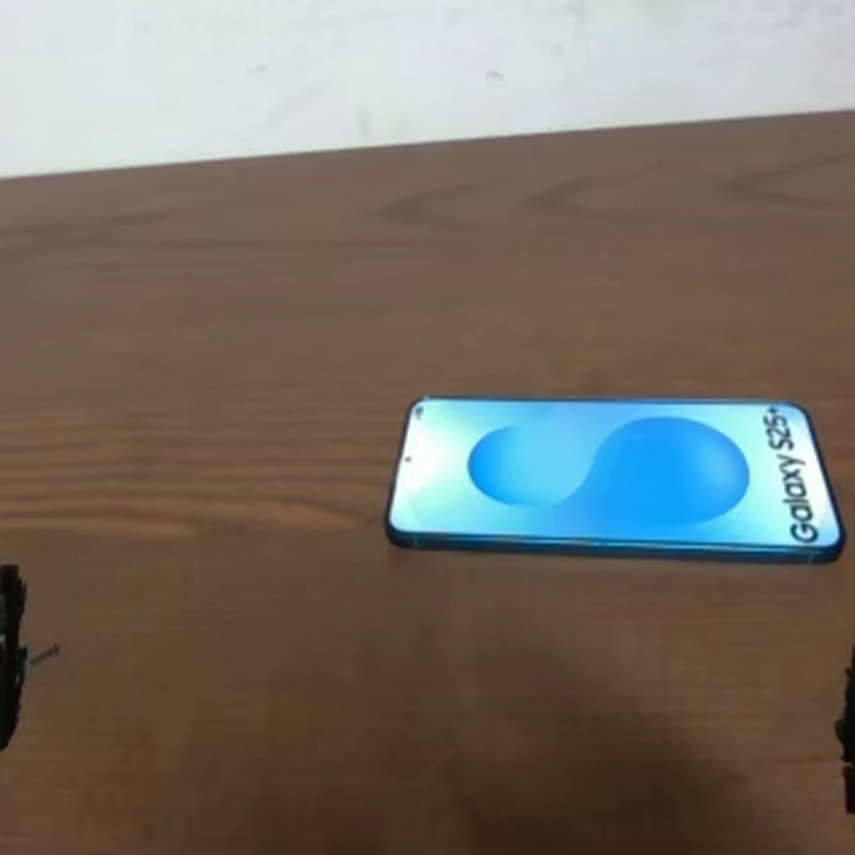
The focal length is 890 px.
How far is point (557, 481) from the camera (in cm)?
32.8
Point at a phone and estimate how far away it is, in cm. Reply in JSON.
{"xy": [579, 476], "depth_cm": 32.9}
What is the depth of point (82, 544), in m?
0.331
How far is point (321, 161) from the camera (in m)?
0.597
